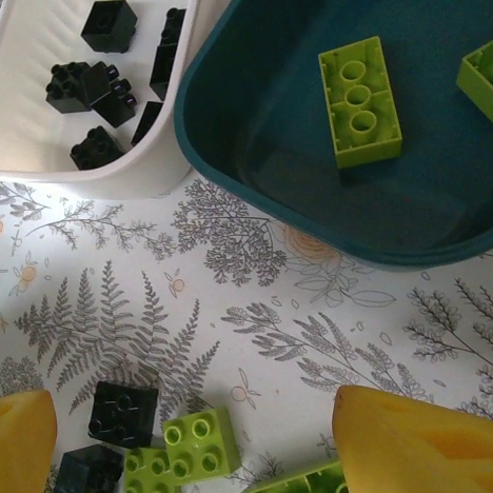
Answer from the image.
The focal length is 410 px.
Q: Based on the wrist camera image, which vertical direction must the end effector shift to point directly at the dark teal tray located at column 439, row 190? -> up
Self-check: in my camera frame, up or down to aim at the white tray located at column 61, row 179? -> up
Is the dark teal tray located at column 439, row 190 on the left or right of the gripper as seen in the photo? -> right
